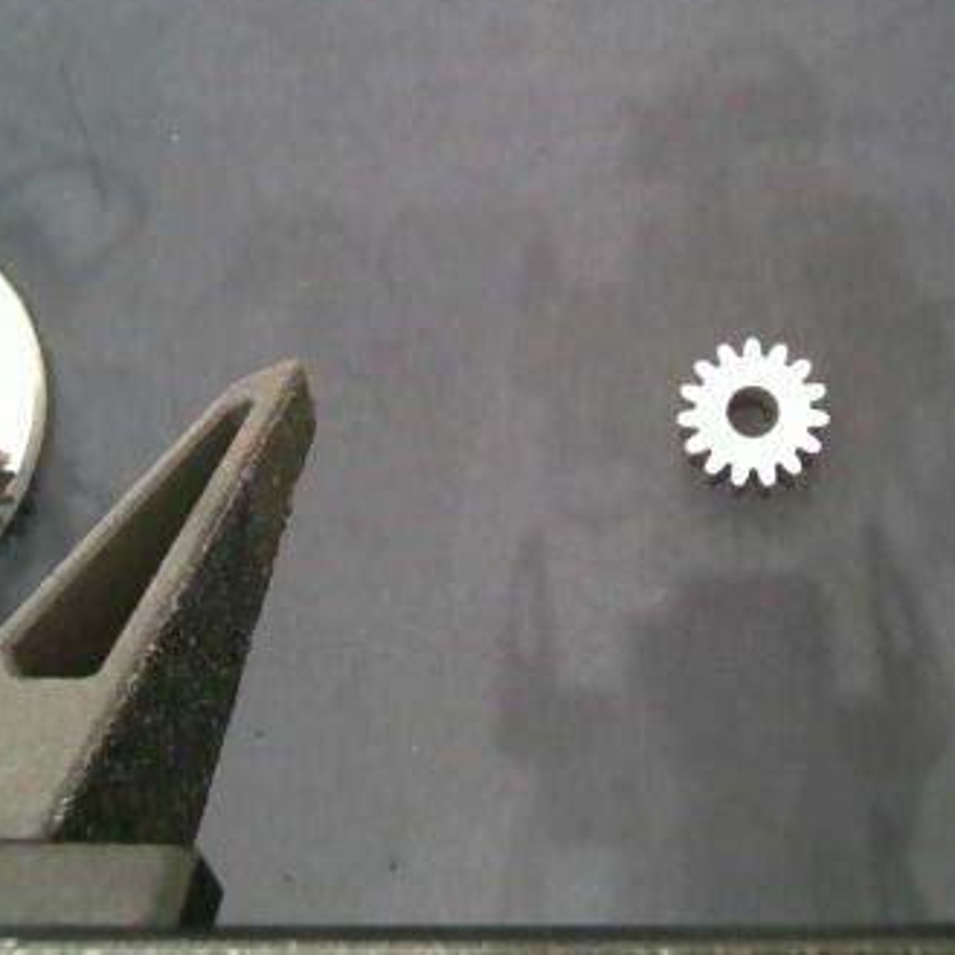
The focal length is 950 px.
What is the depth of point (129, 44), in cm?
33.6
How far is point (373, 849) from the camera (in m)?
0.286
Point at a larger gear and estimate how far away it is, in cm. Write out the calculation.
Location: (753, 378)
Opposite edges: (701, 361), (803, 464)
Span in pixels = sqrt((803 - 701)**2 + (464 - 361)**2) = 145 px
True span ~ 4.1 cm
Distance = focal length * true span / span in pixels = 950 * 4.1 / 145 = 26.9 cm
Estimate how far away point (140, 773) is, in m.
0.078
